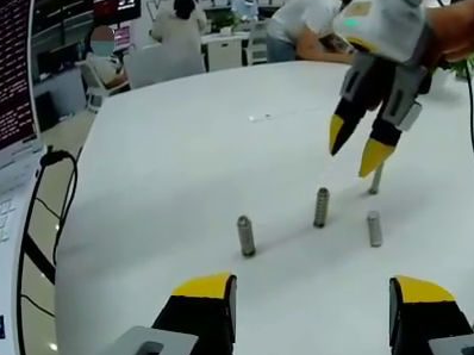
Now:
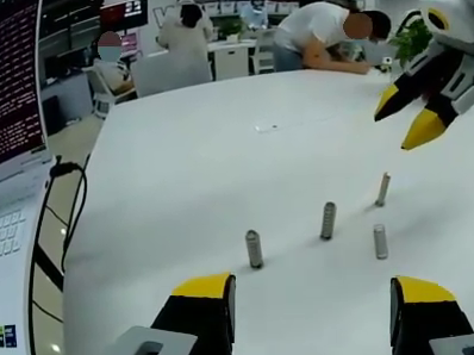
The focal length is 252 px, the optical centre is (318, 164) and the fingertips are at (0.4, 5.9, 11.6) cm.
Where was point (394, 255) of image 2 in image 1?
[388, 242]
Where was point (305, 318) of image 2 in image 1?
[300, 308]
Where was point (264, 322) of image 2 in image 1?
[261, 312]
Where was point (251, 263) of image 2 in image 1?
[243, 251]
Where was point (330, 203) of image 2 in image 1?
[323, 188]
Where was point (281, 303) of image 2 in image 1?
[275, 291]
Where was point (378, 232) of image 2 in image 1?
[372, 220]
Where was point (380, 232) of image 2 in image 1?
[374, 220]
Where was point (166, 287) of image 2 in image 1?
[159, 279]
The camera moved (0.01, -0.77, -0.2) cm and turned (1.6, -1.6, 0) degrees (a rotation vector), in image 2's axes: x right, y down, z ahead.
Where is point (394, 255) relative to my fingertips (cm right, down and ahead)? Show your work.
Match in image 1: (388, 242)
Lens distortion: too large to triangulate
Depth by eye ≈ 30.1 cm
Right of the camera ≈ 9.9 cm
Down from the camera ≈ 11.8 cm
Offset = (right, down, depth) − fingertips = (9.9, 11.8, 30.1) − (0.4, 5.9, 11.6) = (9.5, 5.9, 18.5) cm
Would closing now pinch that exact spot? no
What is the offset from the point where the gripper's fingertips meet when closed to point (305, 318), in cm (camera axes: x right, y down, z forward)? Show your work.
Match in image 1: (300, 308)
Lens distortion: too large to triangulate
Depth by eye ≈ 22.5 cm
Right of the camera ≈ -1.3 cm
Down from the camera ≈ 15.9 cm
Offset = (right, down, depth) − fingertips = (-1.3, 15.9, 22.5) − (0.4, 5.9, 11.6) = (-1.7, 10.0, 10.9) cm
Would closing now pinch that exact spot? no
